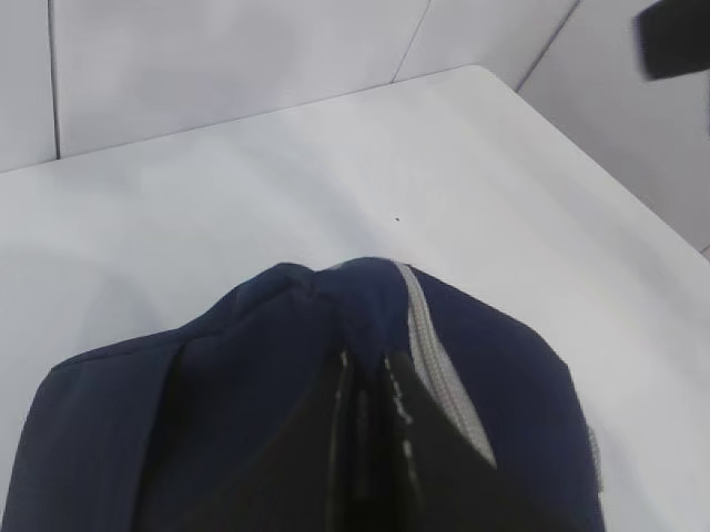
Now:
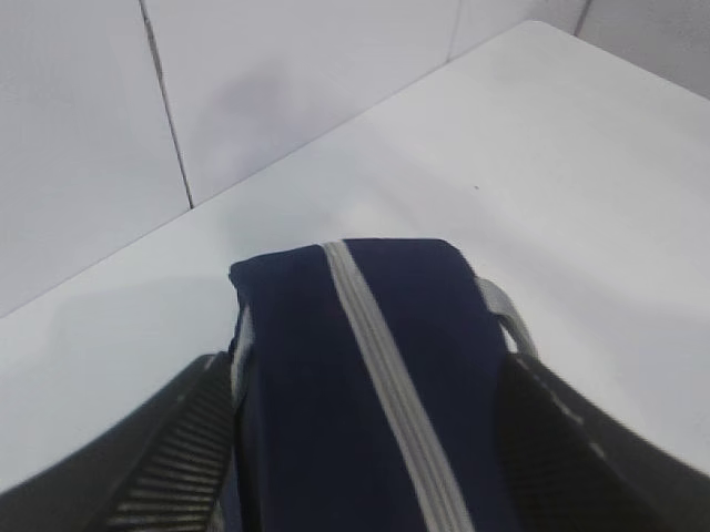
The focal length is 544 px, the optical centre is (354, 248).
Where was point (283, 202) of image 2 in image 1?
[176, 179]
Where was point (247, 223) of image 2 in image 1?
[125, 193]
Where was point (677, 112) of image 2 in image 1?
[595, 192]
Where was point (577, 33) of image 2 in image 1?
[513, 94]
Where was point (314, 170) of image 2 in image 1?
[222, 153]
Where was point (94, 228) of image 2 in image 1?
out of view
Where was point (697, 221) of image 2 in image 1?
[599, 303]
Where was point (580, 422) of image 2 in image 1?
on the gripper
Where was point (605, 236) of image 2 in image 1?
[512, 299]
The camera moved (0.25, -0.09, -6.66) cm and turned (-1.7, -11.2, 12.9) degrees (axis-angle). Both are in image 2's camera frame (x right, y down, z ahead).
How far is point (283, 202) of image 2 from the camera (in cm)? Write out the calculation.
Match in image 1: (176, 179)
Lens distortion: small
With the camera's turn undone = (176, 179) rotated by (1.7, 11.2, -12.9) degrees = (275, 194)
Parallax in x = 275 - 283 = -8 px, too small to triangulate
Depth ~ 54.0 cm
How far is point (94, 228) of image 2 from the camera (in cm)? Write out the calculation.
Match in image 1: out of view, so can't triangulate
Depth ~ 45.3 cm
